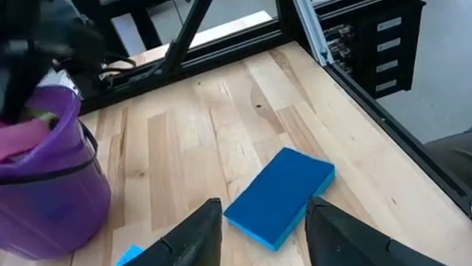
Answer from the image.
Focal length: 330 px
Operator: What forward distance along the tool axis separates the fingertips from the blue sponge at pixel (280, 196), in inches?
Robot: 7.2 in
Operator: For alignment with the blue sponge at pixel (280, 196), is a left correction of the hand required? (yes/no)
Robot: no
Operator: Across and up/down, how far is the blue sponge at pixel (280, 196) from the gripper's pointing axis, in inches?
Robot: 1.3 in right, then 3.5 in down
